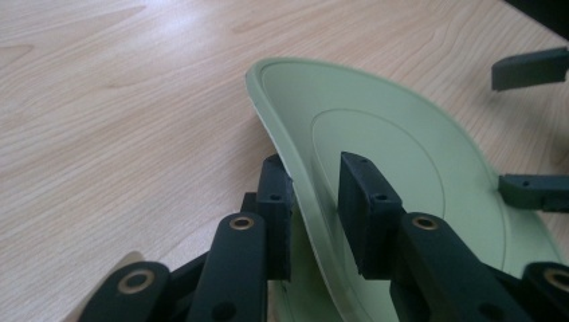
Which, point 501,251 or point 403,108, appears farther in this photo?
point 403,108

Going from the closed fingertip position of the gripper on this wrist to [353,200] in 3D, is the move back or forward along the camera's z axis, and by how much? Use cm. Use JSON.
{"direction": "back", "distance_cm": 2.9}

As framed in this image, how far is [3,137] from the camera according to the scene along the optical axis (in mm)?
139

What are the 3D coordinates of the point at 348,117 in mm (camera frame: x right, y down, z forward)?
(36, -25, 165)

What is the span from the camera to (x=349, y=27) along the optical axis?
23.3 cm

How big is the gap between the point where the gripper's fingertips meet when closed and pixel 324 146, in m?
0.04

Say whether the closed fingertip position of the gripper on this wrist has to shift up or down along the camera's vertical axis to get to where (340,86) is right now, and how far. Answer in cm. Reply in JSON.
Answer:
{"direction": "up", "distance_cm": 5.1}

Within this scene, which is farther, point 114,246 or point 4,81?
point 4,81

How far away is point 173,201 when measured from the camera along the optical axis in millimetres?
141

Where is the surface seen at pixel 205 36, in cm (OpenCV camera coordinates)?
(-5.4, -8.5, 19.7)

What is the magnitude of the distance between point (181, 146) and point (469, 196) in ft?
0.52

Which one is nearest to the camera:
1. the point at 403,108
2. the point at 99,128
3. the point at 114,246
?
the point at 114,246

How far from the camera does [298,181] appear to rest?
0.298 ft

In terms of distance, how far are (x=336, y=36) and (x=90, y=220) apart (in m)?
0.20

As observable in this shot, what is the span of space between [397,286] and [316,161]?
0.235 feet

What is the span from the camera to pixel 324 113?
0.16 m

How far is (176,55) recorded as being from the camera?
18.4 centimetres

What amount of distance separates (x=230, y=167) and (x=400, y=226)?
0.10 meters

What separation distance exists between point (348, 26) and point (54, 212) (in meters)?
0.23

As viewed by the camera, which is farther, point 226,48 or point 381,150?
point 226,48

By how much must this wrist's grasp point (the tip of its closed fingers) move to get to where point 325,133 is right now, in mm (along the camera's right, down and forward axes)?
(12, -22, 39)

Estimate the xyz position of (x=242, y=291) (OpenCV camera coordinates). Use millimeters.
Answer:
(-7, 23, 51)

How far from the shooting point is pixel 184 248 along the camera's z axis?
0.13 m

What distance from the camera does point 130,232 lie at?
0.427ft

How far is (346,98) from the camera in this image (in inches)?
6.67

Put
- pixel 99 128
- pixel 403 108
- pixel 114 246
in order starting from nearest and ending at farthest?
pixel 114 246
pixel 99 128
pixel 403 108

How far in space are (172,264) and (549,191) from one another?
18.3 centimetres
